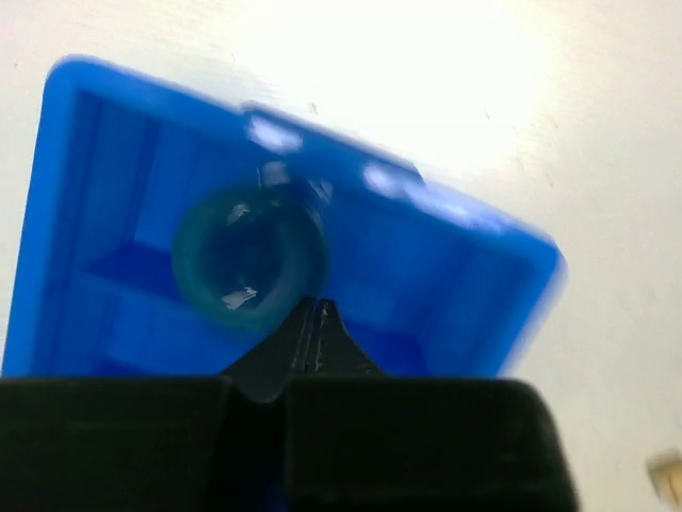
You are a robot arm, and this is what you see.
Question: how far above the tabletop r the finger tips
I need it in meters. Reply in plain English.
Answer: The tips are 0.103 m up.

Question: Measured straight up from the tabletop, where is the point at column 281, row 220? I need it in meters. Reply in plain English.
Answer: It's 0.083 m up.

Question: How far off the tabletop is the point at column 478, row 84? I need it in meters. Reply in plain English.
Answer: Its height is 0.000 m.

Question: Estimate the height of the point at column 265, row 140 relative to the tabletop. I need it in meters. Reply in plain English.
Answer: Its height is 0.085 m.

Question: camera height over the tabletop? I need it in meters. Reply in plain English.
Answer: The camera is at 0.240 m.

